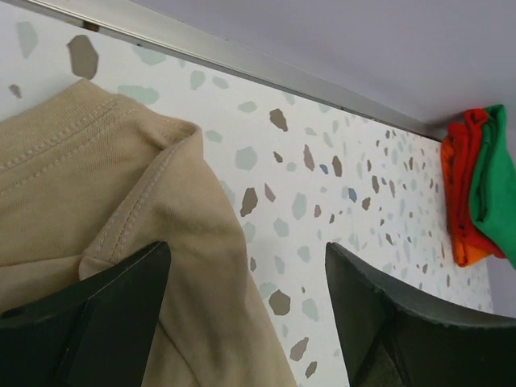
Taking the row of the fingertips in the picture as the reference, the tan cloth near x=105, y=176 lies above it.
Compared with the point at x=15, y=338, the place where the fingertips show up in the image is higher.
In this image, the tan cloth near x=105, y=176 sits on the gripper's left.
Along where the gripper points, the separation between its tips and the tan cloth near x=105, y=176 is 1.7 centimetres.
